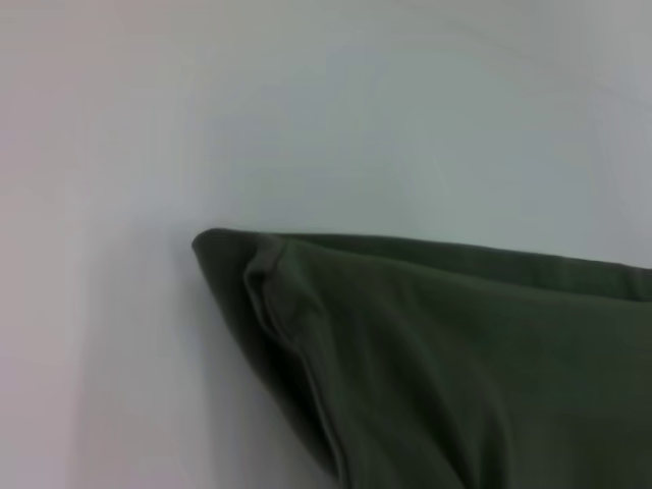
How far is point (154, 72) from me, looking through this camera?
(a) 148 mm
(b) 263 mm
b
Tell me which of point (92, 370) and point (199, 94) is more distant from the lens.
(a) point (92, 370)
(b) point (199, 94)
b
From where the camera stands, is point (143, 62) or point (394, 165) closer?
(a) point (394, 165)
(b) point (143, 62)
b
